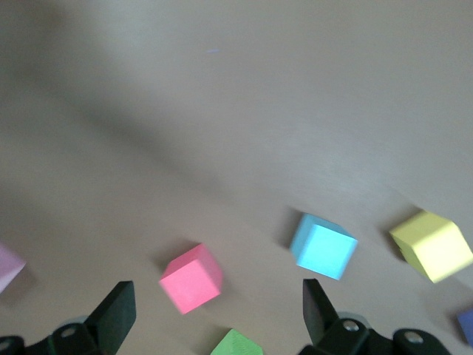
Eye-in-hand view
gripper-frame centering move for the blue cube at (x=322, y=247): right by 4.8 in; down by 2.1 in
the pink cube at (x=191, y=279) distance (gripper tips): 9.2 in
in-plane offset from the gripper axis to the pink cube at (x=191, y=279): left by 2.0 in; down by 3.9 in
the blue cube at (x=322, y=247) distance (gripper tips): 9.5 in
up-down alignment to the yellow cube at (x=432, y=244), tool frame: down by 2.0 in
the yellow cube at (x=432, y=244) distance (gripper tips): 13.3 in
